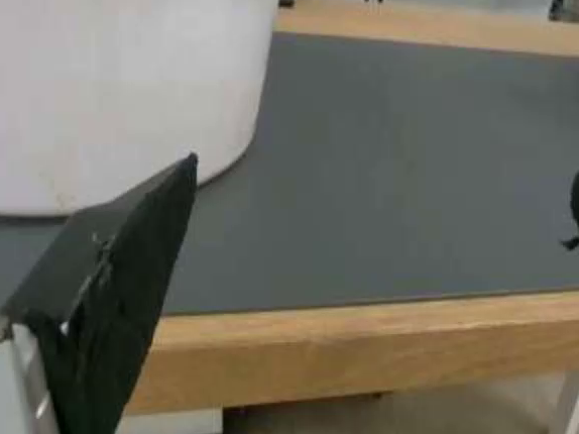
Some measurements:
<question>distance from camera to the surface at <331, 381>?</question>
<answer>0.222 metres</answer>
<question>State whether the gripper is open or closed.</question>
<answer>The gripper is open.</answer>
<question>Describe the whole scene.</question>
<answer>A large white container with a rounded base stands on a dark grey tabletop with light wooden edging. A black, rough-surfaced gripper finger reaches in from the lower left, and a bit of another black part shows at the right edge. A pale floor is visible below the table.</answer>
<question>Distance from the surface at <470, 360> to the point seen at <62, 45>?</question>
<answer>0.207 metres</answer>
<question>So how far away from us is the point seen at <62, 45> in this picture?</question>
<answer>0.204 metres</answer>
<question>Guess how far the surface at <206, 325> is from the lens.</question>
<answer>0.212 metres</answer>
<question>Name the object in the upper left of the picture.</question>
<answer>A large white container</answer>
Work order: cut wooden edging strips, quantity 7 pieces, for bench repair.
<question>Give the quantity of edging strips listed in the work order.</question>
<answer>The work order lists 7 pieces.</answer>
